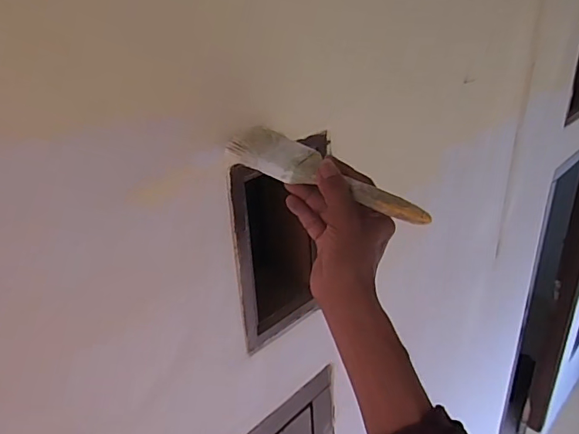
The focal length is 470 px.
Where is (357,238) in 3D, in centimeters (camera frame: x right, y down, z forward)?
(6.0, 1.9, 41.5)

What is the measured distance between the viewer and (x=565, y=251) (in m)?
2.283

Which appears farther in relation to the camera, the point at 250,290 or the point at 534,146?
the point at 534,146

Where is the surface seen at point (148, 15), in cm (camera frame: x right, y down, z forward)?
(-17.4, -24.7, 57.8)

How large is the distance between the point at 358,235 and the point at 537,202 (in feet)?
3.803

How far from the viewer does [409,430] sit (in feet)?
1.163

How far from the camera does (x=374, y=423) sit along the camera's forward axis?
1.225 ft

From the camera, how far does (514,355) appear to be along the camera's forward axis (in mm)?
1632

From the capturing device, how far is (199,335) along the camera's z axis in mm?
529

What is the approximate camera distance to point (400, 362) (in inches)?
14.89

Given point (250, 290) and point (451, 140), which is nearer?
point (250, 290)

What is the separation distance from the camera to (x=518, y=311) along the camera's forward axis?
60.01 inches

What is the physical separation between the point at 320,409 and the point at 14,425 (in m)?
0.473

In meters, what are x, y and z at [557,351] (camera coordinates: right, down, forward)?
(1.413, 0.712, 2.482)

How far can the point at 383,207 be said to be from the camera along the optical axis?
1.376 feet

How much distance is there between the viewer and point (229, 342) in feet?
1.844

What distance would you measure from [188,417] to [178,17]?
48.4cm

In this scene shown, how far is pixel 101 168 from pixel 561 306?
2534 mm

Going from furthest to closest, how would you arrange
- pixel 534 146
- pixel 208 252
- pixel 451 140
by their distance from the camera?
1. pixel 534 146
2. pixel 451 140
3. pixel 208 252

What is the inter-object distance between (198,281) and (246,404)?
20.8 cm

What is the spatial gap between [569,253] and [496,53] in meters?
1.821

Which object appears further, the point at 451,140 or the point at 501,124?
the point at 501,124

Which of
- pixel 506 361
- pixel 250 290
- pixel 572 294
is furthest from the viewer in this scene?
pixel 572 294
